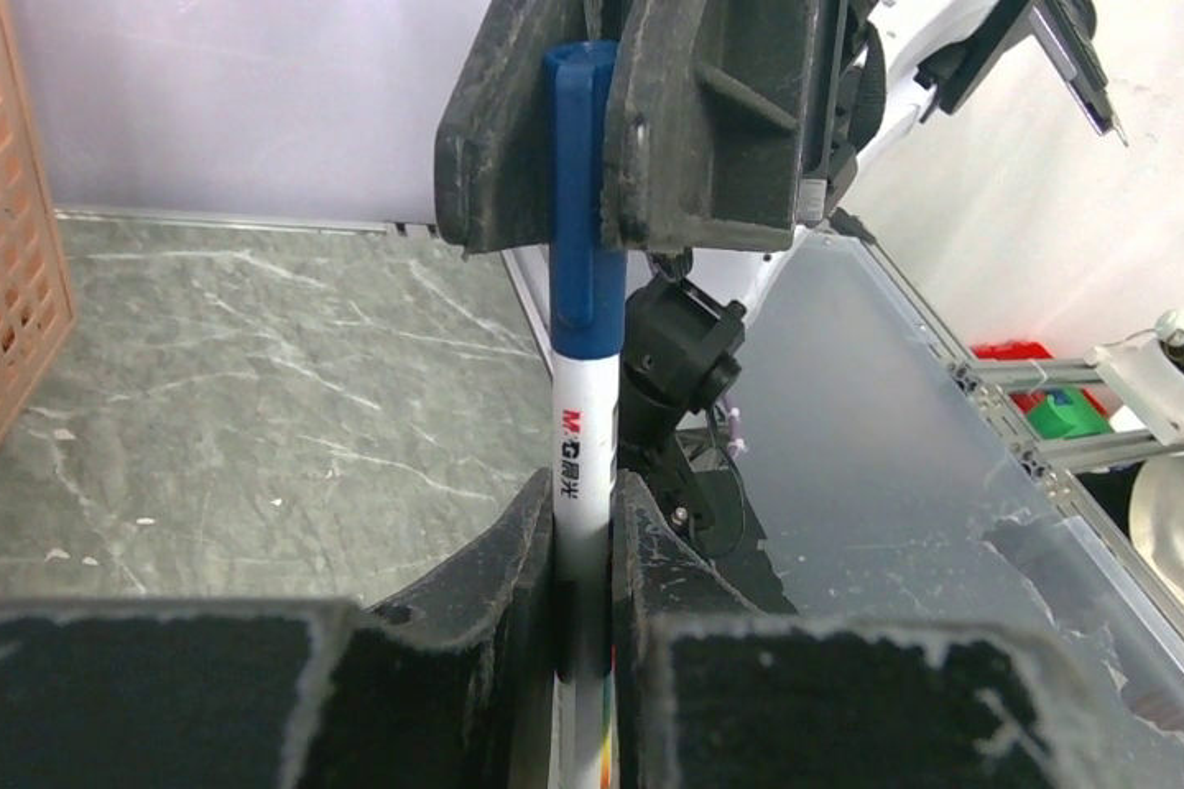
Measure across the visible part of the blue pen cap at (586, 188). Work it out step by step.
True span ≈ 4.1 cm
Edges: (584, 43), (589, 359)
Span in pixels = √((589 - 584)² + (359 - 43)²) = 316 px
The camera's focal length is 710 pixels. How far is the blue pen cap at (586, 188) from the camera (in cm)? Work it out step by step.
Depth = focal length × true span / span in pixels = 710 × 4.1 / 316 = 9.2 cm
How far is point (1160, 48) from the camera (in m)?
1.302
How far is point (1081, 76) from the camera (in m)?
0.553
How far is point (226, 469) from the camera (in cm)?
42.7
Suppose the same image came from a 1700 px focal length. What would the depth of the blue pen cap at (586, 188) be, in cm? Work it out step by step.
Depth = focal length × true span / span in pixels = 1700 × 4.1 / 316 = 22.1 cm
